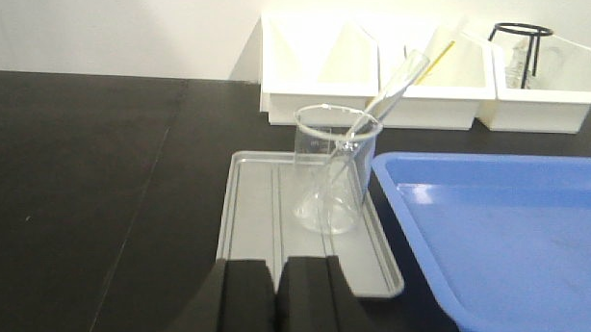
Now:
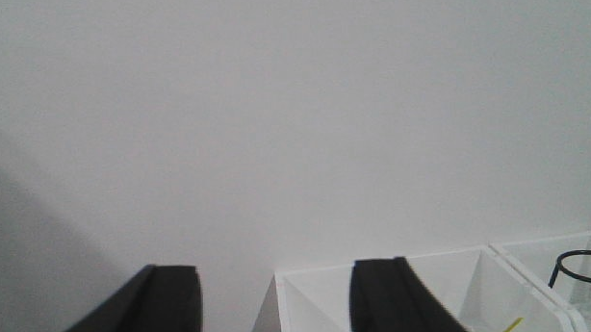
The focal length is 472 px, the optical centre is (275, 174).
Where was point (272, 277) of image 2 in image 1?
[258, 18]
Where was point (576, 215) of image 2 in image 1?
[522, 8]
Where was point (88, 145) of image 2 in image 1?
out of view
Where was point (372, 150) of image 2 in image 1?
out of view
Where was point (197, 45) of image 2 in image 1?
out of view
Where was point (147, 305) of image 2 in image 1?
on the gripper
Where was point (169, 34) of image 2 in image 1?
out of view
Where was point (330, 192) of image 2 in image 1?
out of view
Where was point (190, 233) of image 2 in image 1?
out of view
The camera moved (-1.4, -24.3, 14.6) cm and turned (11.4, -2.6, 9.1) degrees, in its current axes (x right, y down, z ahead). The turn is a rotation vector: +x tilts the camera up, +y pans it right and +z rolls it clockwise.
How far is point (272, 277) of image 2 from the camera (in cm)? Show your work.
Same point in image 1: (258, 18)
Lens distortion: small
Corrected for the turn = (258, 18) rotated by (-11.4, 2.6, -9.1) degrees = (264, 119)
Parallax in y = 119 - 277 = -158 px
Pixels from centre = 119 - 174 = -55 px
Depth = (focal length * move down - pixels from centre * move ahead) / parallax = (472 * (-24.3) - (-55) * 14.6) / (-158) = (-11469.6 - (-803)) / (-158) = -10666.6 / (-158) = 67.5 cm
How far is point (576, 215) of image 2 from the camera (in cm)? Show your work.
Same point in image 1: (522, 8)
Lens distortion: small
Corrected for the turn = (522, 8) rotated by (-11.4, 2.6, -9.1) degrees = (514, 68)
Parallax in y = 68 - 215 = -147 px
Pixels from centre = 68 - 174 = -106 px
Depth = (focal length * move down - pixels from centre * move ahead) / parallax = (472 * (-24.3) - (-106) * 14.6) / (-147) = (-11469.6 - (-1547.6)) / (-147) = -9922 / (-147) = 67.5 cm
